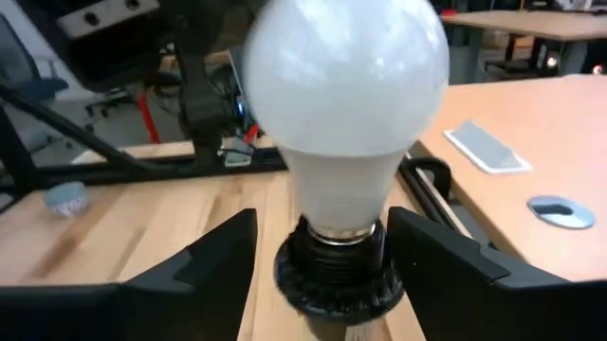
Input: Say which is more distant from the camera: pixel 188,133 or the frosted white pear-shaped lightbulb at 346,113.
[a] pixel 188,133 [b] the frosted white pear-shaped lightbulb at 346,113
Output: [a]
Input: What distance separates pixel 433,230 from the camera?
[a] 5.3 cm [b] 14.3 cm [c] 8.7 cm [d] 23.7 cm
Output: [c]
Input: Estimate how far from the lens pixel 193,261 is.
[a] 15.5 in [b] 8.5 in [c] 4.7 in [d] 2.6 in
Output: [d]
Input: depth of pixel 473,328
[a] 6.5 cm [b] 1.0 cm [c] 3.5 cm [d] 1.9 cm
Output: [a]
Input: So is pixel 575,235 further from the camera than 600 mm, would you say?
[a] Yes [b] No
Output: [b]
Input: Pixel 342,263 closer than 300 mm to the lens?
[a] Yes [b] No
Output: [a]
